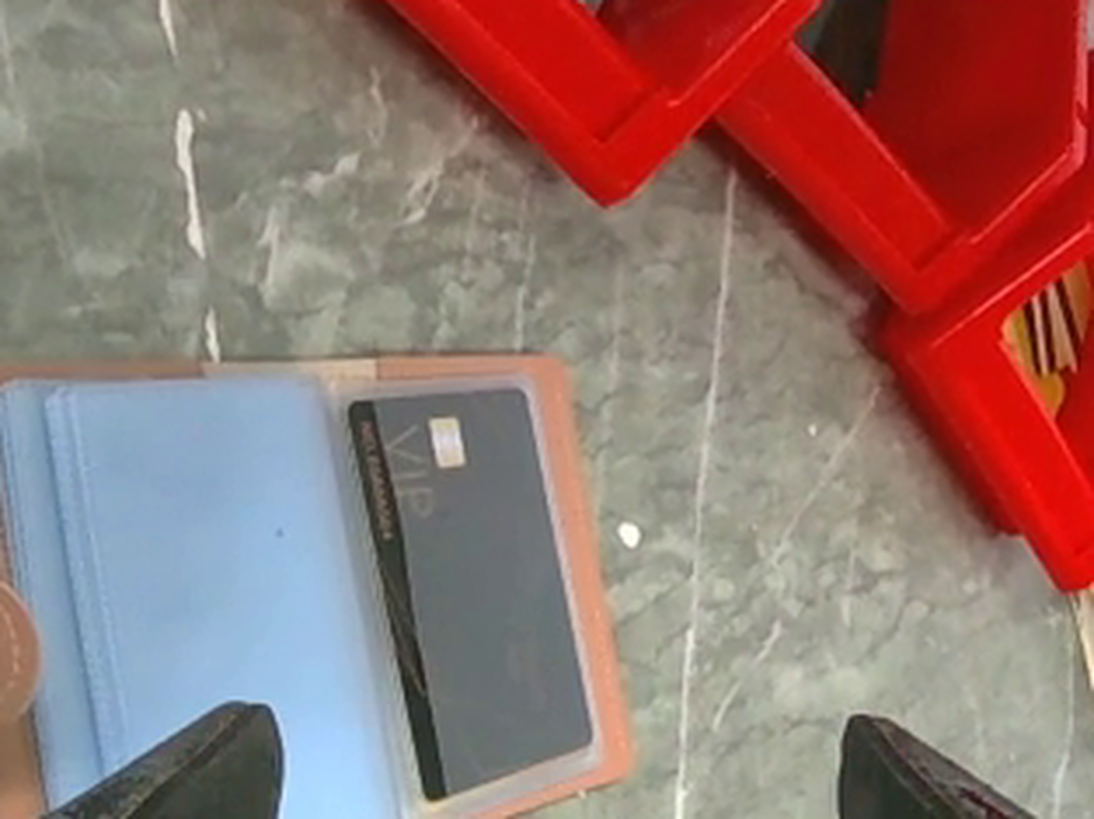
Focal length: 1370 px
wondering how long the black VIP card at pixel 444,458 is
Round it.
0.09 m
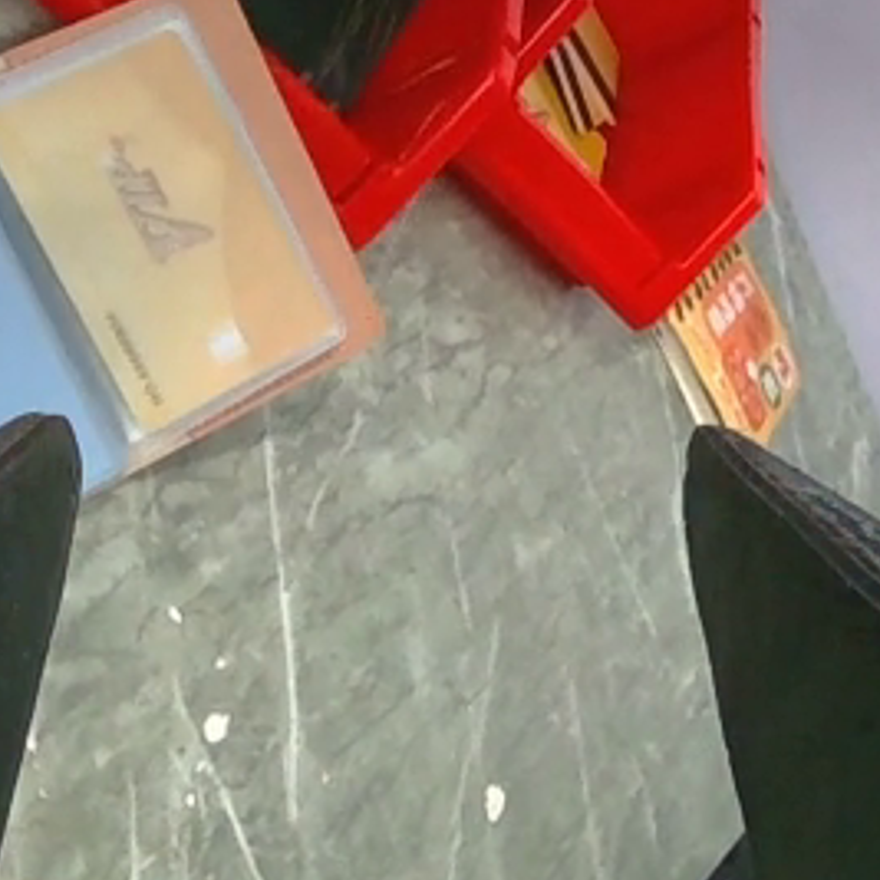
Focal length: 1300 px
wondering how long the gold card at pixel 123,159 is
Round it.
0.09 m
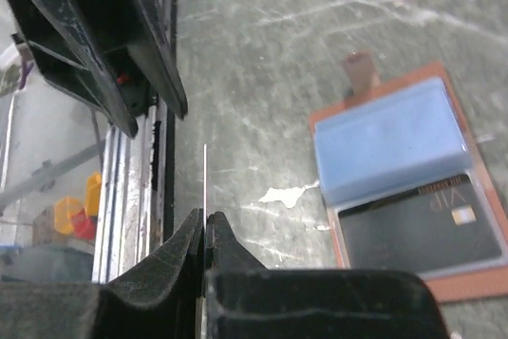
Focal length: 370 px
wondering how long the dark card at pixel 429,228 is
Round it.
0.08 m
